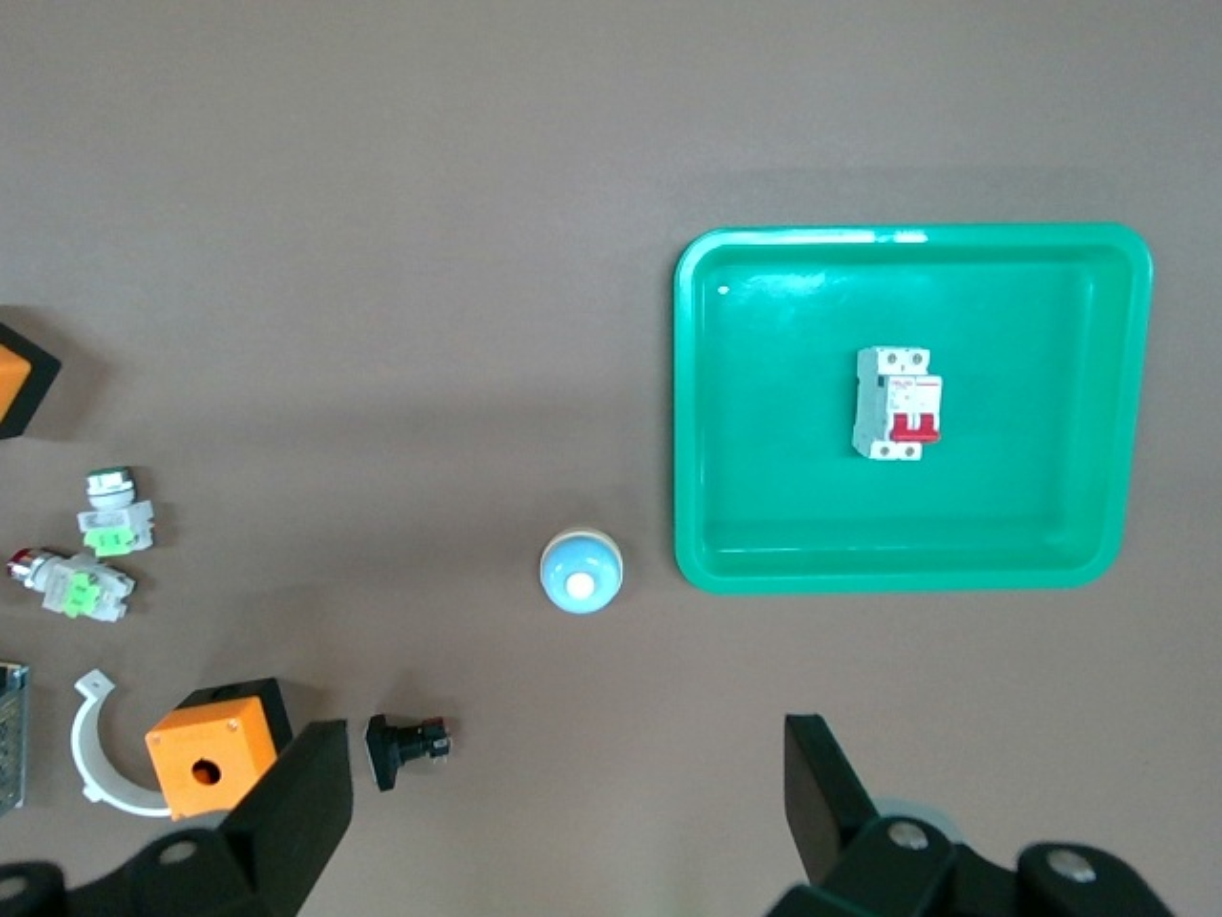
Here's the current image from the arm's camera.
Would cropping away the right half of this picture keep the green tray near (x=1028, y=314) in view? no
If I poke the white curved clip on its left side, will it slide toward the centre of the photo? yes
After spinning the image half a turn, is the white curved clip on the left-hand side? no
